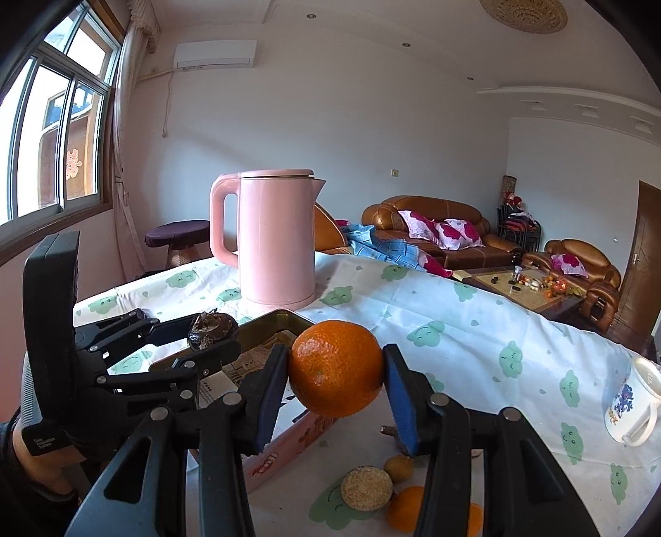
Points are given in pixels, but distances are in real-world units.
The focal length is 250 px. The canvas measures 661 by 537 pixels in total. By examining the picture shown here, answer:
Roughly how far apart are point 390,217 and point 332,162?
82.9cm

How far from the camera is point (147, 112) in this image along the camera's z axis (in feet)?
4.839

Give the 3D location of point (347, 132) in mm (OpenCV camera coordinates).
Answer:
(150, -1623, 2359)

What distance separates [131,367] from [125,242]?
2.121 m

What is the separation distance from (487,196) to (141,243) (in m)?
4.786

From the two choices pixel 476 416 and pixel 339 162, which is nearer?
pixel 476 416

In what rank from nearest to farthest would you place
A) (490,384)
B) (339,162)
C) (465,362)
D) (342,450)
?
(342,450) → (490,384) → (465,362) → (339,162)

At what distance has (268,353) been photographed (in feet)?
1.021

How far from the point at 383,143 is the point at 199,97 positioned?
2048 mm

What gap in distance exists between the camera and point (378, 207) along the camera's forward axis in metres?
2.601

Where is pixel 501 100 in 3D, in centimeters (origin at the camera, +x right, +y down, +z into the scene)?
(267.8, -294.3, 255.3)

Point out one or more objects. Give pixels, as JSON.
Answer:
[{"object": "mug", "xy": [632, 401]}]

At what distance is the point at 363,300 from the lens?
44.2 centimetres

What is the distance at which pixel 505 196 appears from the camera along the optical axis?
3353 mm

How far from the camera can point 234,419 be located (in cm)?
6.7

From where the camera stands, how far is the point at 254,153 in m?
2.117

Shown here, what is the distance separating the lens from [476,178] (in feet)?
10.589

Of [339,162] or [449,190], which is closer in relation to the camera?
[339,162]
